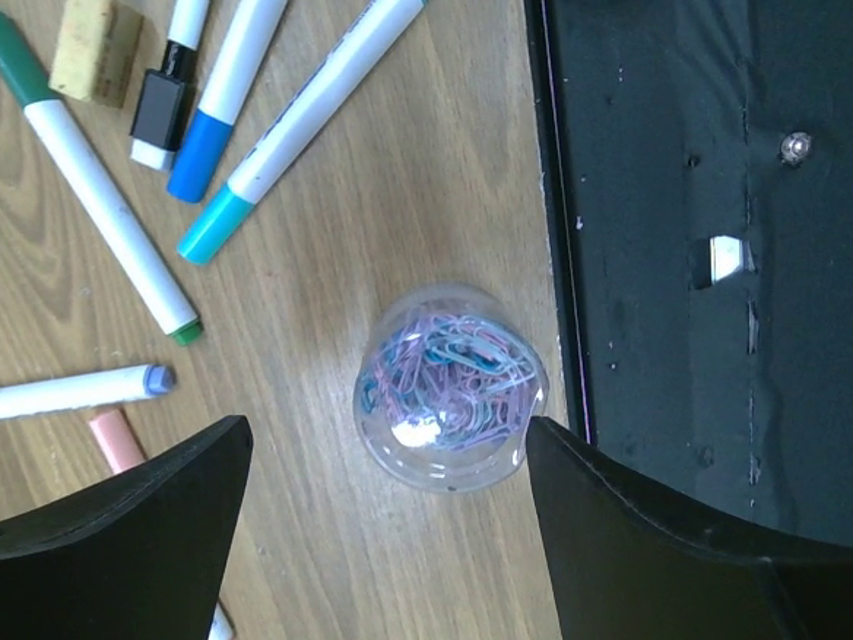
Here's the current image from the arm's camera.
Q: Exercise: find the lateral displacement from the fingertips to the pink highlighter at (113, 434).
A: left by 11.2 centimeters
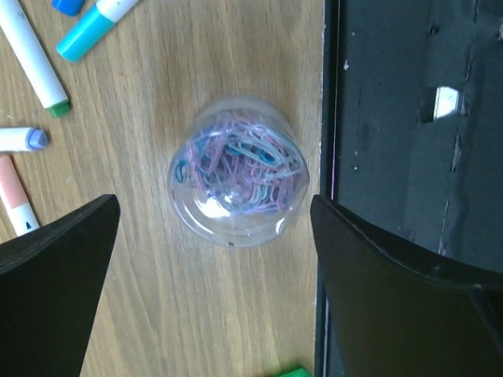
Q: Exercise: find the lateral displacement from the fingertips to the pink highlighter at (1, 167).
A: left by 12.3 centimeters
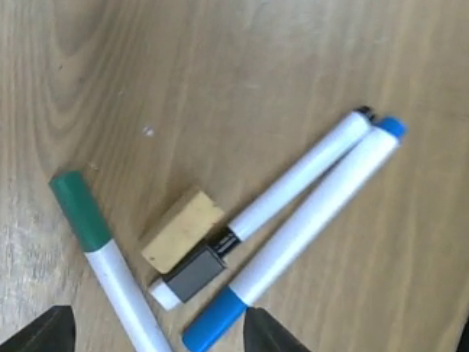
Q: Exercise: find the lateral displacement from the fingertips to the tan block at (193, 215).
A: right by 1.0 centimeters
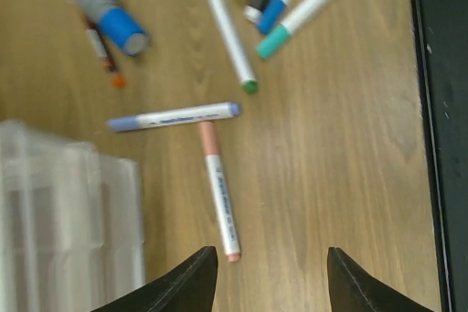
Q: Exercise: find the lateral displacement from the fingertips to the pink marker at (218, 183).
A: left by 5.2 centimeters
